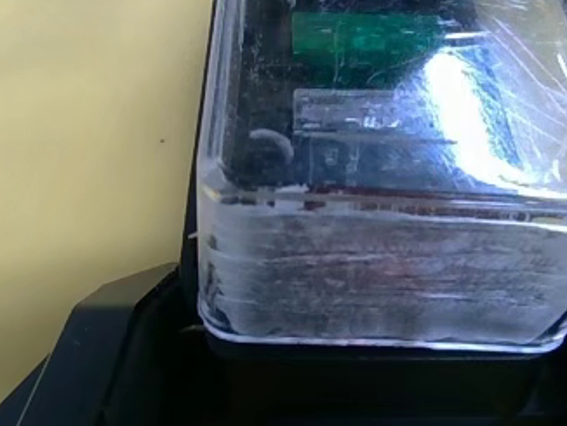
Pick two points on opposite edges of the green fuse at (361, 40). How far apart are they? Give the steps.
Real size ≈ 1.7 cm
Edge pixels: (293, 40), (442, 40)
Size in pixels = 442 - 293 = 149 px
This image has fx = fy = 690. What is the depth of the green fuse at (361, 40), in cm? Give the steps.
Distance from the camera = focal length · real size / size in pixels = 690 · 1.7 / 149 = 7.9 cm
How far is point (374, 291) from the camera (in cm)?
6.9
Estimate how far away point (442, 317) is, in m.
0.071
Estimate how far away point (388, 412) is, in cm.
8.0
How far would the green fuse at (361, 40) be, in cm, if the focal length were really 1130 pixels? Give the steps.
Distance from the camera = focal length · real size / size in pixels = 1130 · 1.7 / 149 = 12.9 cm
